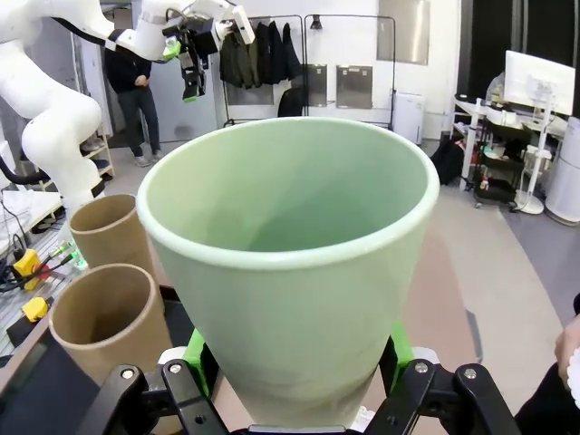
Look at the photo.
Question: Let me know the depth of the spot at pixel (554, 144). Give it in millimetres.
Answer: About 2280 mm.

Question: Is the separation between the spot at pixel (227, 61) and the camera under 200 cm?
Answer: no

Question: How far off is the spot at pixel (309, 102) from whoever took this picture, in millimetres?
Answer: Roughly 3797 mm.

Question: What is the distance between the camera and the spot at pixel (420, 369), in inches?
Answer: I'd estimate 3.7 in.

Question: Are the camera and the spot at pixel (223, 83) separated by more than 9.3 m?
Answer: no

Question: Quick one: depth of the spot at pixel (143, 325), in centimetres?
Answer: About 19.2 cm.

